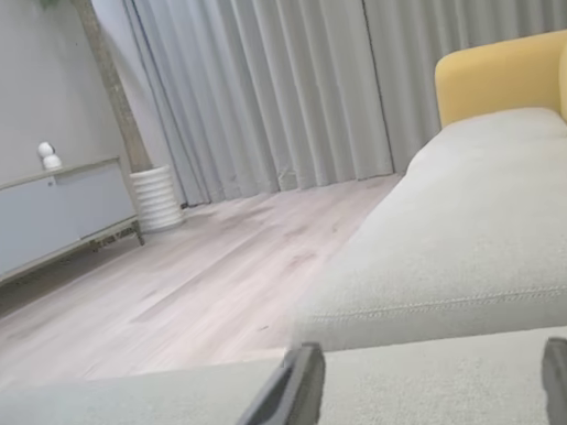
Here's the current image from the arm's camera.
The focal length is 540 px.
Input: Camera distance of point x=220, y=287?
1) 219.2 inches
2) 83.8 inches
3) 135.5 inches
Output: 2
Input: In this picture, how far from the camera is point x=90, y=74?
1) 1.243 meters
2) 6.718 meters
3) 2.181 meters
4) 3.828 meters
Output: 4
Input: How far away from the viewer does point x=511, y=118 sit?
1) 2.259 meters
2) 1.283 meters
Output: 1
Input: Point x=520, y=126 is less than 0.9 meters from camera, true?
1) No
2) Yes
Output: 1
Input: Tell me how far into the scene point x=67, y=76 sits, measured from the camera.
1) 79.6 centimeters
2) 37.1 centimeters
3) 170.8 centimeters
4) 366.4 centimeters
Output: 4
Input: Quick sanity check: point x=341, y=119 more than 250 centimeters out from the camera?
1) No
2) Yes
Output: 2
